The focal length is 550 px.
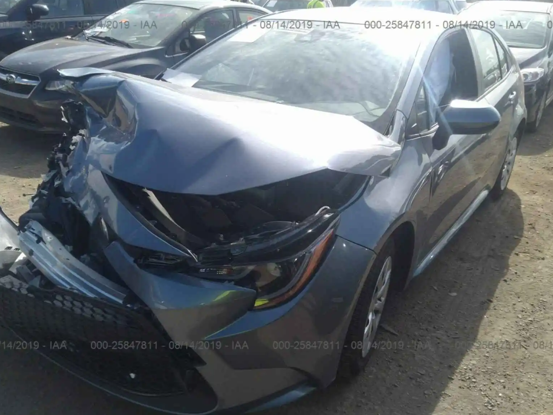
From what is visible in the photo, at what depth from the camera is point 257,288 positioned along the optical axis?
2.19 m

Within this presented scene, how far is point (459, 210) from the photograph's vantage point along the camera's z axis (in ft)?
13.2

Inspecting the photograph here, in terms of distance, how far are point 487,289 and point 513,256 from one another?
0.70 m

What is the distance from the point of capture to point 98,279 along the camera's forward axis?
2303mm

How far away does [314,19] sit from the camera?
401cm

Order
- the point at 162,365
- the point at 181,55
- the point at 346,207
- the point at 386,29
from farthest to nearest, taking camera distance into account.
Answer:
1. the point at 181,55
2. the point at 386,29
3. the point at 346,207
4. the point at 162,365

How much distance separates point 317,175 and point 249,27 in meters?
2.09

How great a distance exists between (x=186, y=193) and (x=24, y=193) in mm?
3297

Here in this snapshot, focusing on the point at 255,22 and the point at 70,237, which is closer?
the point at 70,237

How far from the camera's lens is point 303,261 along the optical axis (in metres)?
2.25

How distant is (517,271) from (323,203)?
2.39 m

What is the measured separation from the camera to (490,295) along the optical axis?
3.90m

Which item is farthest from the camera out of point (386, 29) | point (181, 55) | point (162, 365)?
point (181, 55)

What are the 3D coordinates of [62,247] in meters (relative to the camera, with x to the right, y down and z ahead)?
(-0.96, 0.18, 2.45)

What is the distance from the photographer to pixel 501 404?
286 centimetres

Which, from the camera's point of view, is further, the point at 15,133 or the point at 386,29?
the point at 15,133

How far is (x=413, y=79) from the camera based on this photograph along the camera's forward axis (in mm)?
3248

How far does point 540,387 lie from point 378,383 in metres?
0.90

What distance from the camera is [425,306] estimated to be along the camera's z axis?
3.70 metres

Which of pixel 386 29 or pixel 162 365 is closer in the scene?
pixel 162 365

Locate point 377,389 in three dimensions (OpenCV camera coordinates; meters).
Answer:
(0.53, 0.95, 2.89)

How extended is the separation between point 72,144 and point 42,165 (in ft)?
9.04

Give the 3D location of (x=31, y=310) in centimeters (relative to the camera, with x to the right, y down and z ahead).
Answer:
(-100, 42, 223)
